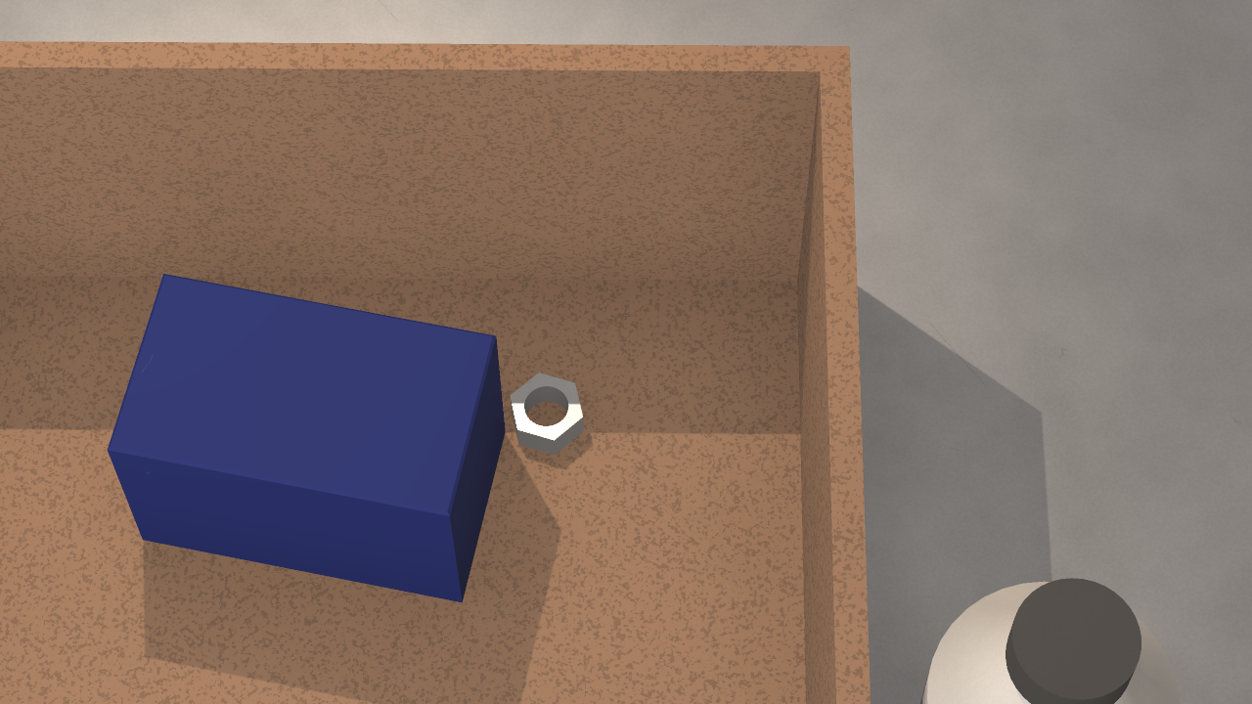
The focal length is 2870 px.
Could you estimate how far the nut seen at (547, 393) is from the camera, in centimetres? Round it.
83

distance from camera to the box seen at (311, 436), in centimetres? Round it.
76

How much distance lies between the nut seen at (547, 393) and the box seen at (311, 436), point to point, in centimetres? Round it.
9

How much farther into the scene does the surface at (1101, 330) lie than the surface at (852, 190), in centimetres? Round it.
12

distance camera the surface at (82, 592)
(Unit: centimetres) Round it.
81

